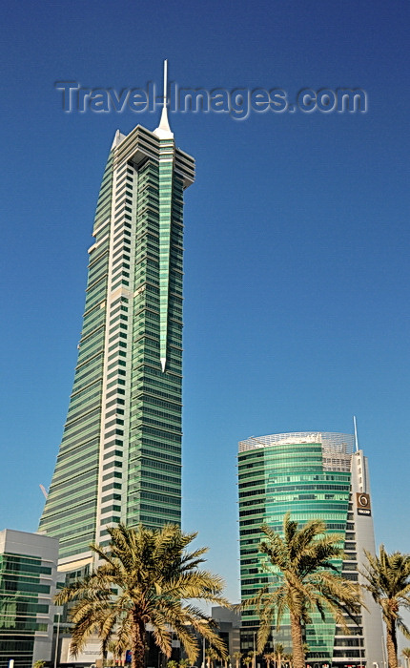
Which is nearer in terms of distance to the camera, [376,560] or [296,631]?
[296,631]

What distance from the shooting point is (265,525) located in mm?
45562

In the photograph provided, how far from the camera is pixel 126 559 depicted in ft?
132

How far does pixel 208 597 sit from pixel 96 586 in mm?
7080

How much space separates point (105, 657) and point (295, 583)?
15580 millimetres

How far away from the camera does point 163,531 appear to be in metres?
39.6

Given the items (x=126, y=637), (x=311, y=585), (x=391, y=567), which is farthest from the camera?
(x=391, y=567)

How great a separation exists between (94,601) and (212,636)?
326 inches

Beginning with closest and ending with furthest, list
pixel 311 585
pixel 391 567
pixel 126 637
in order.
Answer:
pixel 126 637
pixel 311 585
pixel 391 567

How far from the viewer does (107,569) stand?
1606 inches

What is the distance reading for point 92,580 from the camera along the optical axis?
4116 centimetres

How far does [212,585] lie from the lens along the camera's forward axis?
38750mm

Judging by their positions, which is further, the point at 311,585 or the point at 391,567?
the point at 391,567

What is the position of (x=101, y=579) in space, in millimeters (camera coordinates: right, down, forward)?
(-6318, 14995, 40938)

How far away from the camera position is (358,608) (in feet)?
150

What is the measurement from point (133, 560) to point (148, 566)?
97cm

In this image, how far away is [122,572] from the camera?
4106 cm

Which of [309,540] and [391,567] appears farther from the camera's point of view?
[391,567]

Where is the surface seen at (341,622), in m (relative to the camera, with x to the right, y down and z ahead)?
(8.69, 18.33, 42.59)

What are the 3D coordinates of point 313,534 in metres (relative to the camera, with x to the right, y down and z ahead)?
(7.35, 13.62, 45.50)

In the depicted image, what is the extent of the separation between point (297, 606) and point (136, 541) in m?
11.8

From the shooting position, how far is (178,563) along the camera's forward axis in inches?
1592

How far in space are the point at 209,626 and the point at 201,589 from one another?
6.74 feet
